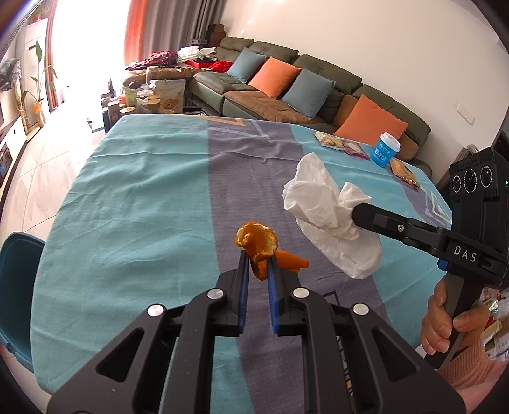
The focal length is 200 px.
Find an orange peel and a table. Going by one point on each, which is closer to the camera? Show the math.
Orange peel: pixel (257, 245), depth ~ 11.3 cm
Table: pixel (134, 204), depth ~ 18.2 cm
Comparison: 11.3 < 18.2
Answer: orange peel
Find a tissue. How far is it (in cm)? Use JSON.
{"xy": [331, 217], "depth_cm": 12.9}
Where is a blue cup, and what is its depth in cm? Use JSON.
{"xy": [386, 153], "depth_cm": 39.5}
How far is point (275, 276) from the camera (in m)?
0.09
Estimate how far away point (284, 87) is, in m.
1.58
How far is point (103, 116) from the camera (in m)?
0.78
